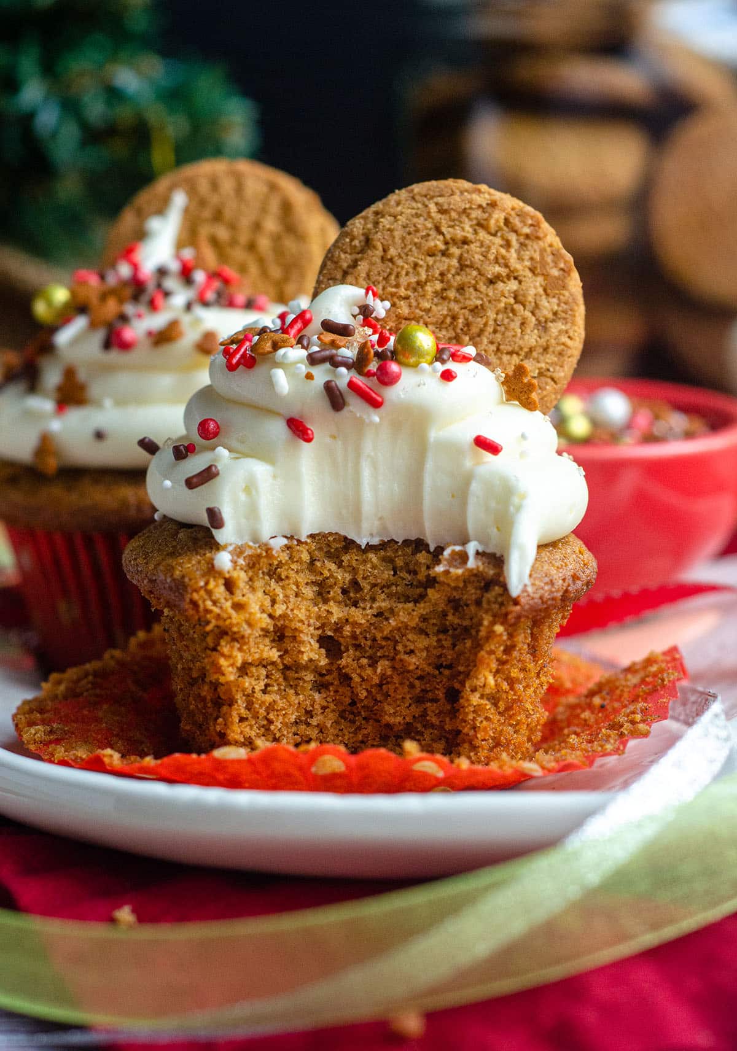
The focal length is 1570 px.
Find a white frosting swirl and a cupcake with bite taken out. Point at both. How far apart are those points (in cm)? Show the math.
White frosting swirl: pixel (371, 458), depth ≈ 22.9 cm
Cupcake with bite taken out: pixel (381, 495), depth ≈ 23.0 cm
Offset across the image ≈ 0.6 cm
Depth offset = 23.0 − 22.9 = 0.1 cm
Total distance = √(offset across the image² + depth offset²) = √(0.6² + 0.1²) = 0.6 cm
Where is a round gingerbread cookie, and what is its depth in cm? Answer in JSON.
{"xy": [470, 275], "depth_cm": 24.7}
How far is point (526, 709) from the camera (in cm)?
24.0
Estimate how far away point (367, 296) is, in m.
0.239
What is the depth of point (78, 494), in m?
0.285
